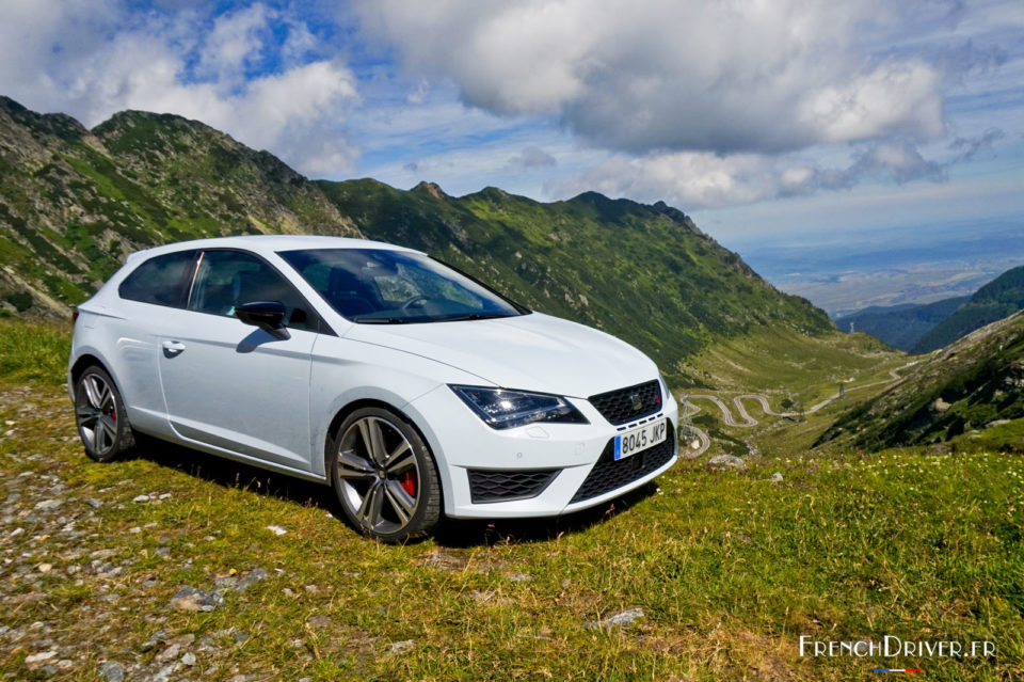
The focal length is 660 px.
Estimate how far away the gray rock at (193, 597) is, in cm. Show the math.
Edge pixels: (173, 596), (221, 604)
Physical span ≈ 33.8 cm
Apparent span = sqrt((221 - 173)^2 + (604 - 596)^2) = 49 px
Distance from the camera = focal length * physical span / apparent span = 660 * 33.8 / 49 = 455.3 cm
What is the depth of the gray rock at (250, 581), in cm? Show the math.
Edge pixels: (236, 589), (268, 572)
Physical span ≈ 26.8 cm
Apparent span = sqrt((268 - 236)^2 + (589 - 572)^2) = 36 px
Distance from the camera = focal length * physical span / apparent span = 660 * 26.8 / 36 = 491.3 cm
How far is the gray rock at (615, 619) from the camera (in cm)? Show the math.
Edge pixels: (589, 627), (641, 608)
Physical span ≈ 34.3 cm
Apparent span = sqrt((641 - 589)^2 + (627 - 608)^2) = 55 px
Distance from the camera = focal length * physical span / apparent span = 660 * 34.3 / 55 = 411.6 cm
